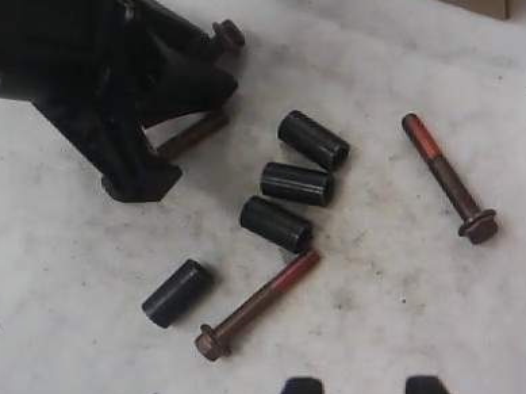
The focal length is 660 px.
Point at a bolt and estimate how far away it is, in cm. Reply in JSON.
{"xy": [480, 226], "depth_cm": 31.2}
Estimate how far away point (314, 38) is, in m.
0.362
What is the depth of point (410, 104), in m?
0.346
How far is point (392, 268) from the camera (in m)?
0.332
